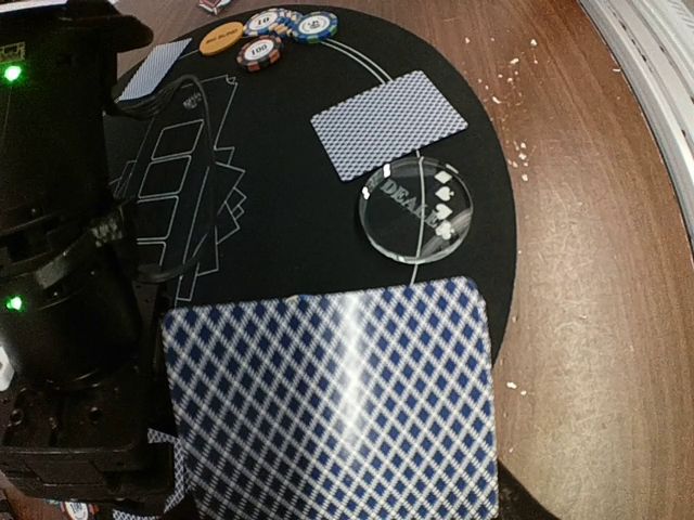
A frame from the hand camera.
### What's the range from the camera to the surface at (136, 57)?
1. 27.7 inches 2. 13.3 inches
2

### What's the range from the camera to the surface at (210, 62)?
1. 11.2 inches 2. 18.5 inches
1

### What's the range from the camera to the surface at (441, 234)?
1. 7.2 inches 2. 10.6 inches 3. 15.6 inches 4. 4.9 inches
1

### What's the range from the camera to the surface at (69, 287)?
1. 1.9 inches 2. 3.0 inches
2

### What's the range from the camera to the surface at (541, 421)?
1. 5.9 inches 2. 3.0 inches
1

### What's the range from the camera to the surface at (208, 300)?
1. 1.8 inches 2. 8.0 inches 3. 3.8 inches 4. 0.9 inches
2

